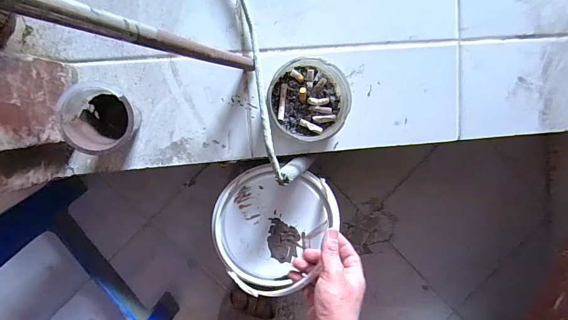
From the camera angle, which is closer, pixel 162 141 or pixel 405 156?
pixel 162 141

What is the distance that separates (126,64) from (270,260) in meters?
0.333

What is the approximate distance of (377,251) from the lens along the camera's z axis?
752 mm

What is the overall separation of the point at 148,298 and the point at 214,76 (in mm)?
471

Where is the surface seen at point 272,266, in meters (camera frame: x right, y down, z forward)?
(-0.017, 0.156, 0.525)

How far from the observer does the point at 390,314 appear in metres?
0.789

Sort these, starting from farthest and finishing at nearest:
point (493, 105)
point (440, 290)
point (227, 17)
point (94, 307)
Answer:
point (440, 290)
point (94, 307)
point (493, 105)
point (227, 17)

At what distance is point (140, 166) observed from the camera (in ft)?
1.553

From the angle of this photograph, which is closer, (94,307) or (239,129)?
(239,129)

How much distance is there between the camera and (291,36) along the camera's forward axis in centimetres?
48.0

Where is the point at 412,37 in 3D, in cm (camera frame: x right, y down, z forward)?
(18.3, -17.5, 50.9)

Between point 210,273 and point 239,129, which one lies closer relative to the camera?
point 239,129

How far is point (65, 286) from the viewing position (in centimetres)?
67.9

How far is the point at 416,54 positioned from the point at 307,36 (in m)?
0.164

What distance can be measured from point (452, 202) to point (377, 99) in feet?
1.307

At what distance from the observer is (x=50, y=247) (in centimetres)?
65.3

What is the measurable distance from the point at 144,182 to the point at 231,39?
35.2cm

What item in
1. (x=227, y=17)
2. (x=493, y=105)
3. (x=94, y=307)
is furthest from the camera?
(x=94, y=307)

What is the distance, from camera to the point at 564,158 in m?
0.775

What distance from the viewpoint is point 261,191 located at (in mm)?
512

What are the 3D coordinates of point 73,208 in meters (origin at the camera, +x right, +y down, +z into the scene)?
(-0.380, 0.086, 0.643)

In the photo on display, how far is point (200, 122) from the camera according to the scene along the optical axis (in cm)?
47.6
